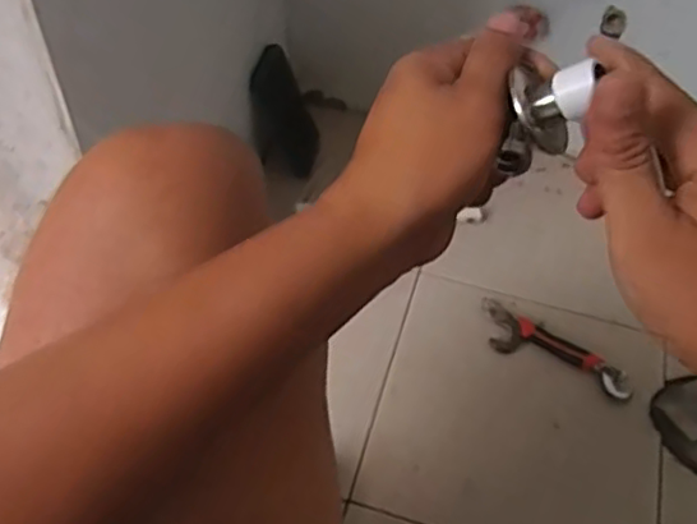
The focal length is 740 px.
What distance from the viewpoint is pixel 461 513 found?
764 millimetres

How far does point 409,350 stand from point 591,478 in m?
0.23

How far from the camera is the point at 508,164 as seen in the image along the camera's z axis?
331mm

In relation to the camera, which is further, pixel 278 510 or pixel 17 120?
pixel 17 120

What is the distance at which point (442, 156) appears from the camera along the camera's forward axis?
0.31m

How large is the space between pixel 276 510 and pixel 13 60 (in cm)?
33.5

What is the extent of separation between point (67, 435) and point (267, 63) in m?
0.70

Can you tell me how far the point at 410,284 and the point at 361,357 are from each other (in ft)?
0.39

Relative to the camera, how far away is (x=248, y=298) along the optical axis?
1.012 ft

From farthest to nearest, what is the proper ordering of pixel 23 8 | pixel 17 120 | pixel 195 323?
pixel 17 120, pixel 23 8, pixel 195 323

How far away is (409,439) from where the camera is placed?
2.637 feet

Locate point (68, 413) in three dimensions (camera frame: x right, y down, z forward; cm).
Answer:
(-10.9, 5.9, 28.7)

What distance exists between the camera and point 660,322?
278mm

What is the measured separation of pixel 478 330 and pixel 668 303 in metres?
0.61

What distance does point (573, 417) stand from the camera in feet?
2.70

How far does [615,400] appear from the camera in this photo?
83.5 cm

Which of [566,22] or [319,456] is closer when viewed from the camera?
[319,456]

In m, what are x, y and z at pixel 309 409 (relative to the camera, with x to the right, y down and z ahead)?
(-0.022, 0.083, 0.420)

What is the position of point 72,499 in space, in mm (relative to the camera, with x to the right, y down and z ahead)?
(-106, 91, 285)

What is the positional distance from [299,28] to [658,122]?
2.511 ft

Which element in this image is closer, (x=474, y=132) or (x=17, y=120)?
(x=474, y=132)

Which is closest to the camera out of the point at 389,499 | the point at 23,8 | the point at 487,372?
the point at 23,8

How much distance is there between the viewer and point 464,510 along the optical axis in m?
0.77
